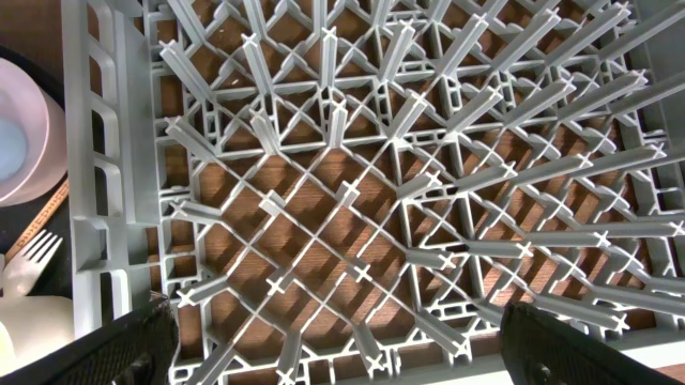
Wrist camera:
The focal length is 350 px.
Under 10cm from the camera, the point at x=77, y=45? (Y/N)
=> N.
Who is nearer to the camera, the point at x=664, y=107 or the point at x=92, y=188? Reply in plain English.
=> The point at x=92, y=188 is closer to the camera.
Is the point at x=520, y=338 less than 20cm away from where the picture was taken? (Y/N)
=> Y.
Give me the range from the camera to the point at x=226, y=123. [centimeters] A rough figure will do. Reply in plain English.
=> Depth: 30cm.
Is the distance from the camera to the point at x=644, y=27 smaller than the distance from the camera to the point at x=88, y=62? (Y/N)
=> N.
Calculate the distance from the point at x=520, y=338 to the point at x=88, y=62. [centimeters] A rough figure will do. Reply in plain English.
=> Close to 27cm.
